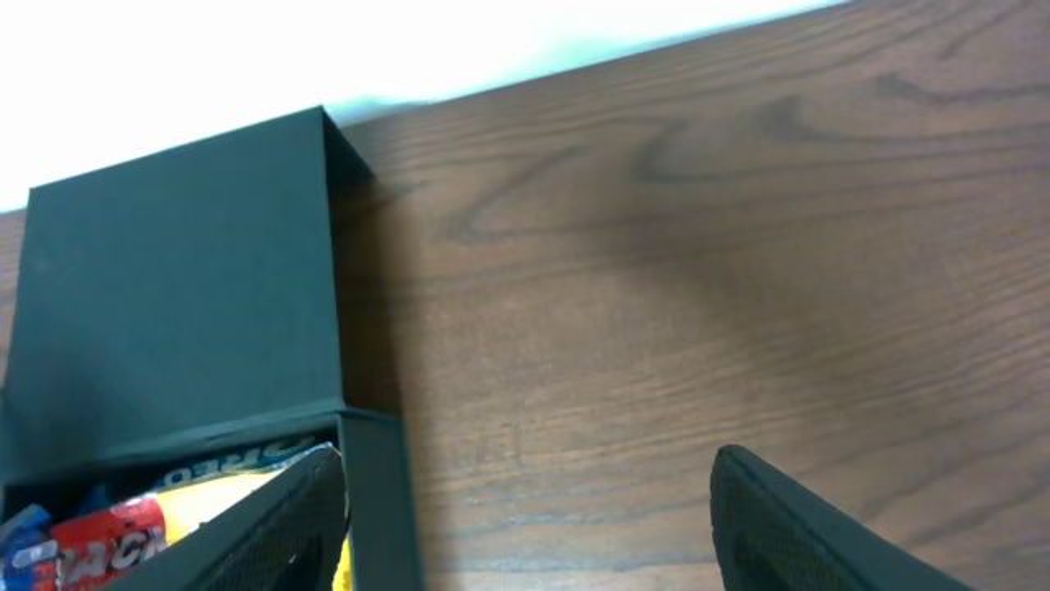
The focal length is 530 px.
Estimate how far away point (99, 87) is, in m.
0.375
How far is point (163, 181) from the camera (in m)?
0.321
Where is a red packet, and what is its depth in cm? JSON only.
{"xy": [110, 539], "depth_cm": 28.7}
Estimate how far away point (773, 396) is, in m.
0.308
